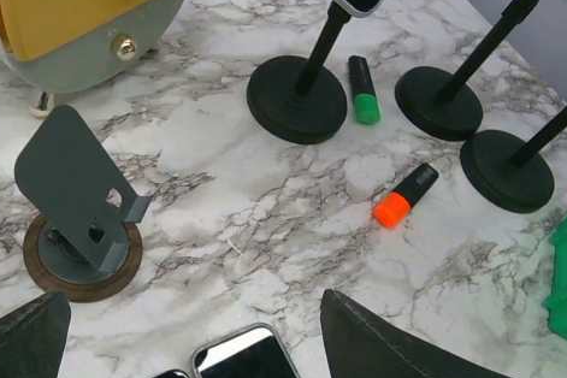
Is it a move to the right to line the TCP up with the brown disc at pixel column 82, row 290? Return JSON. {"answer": false}
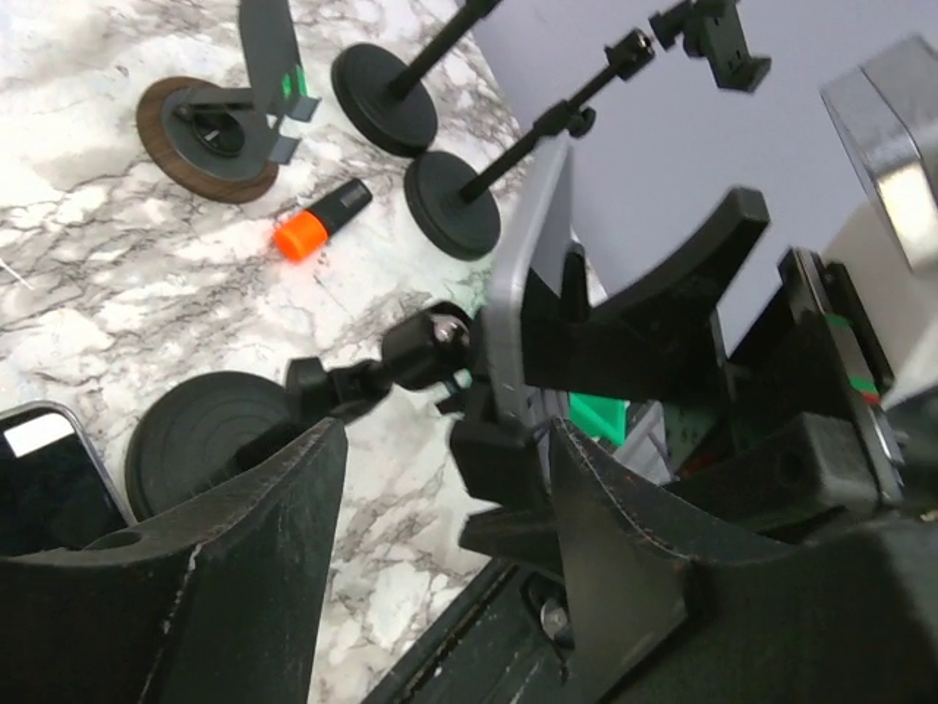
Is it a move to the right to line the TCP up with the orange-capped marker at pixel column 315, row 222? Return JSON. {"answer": false}
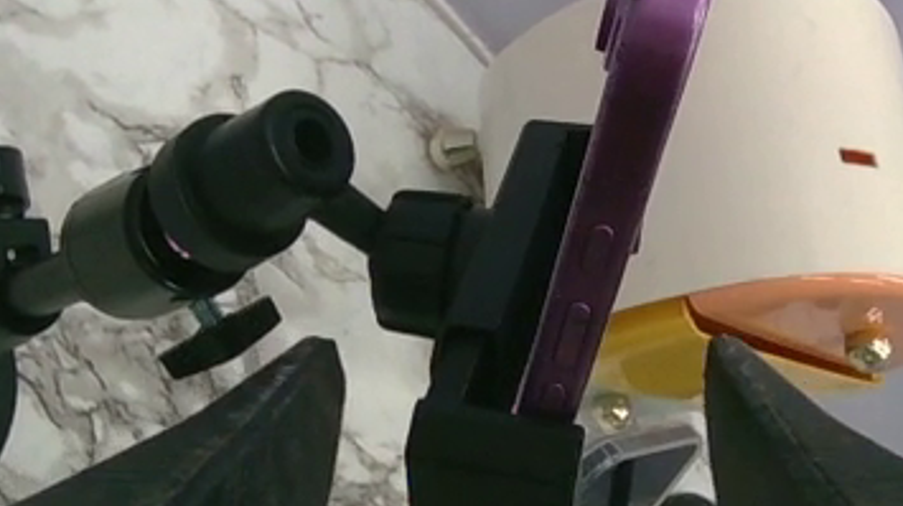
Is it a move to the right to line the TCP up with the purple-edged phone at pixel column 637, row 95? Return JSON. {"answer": true}
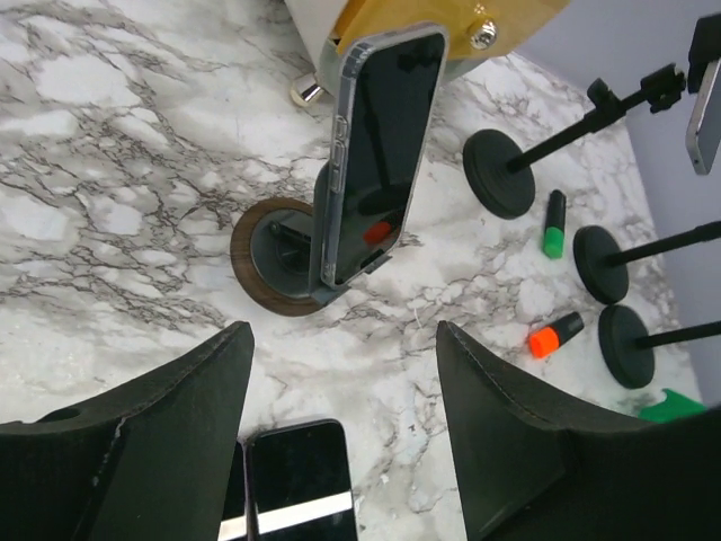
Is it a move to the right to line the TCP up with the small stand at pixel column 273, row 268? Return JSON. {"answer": false}
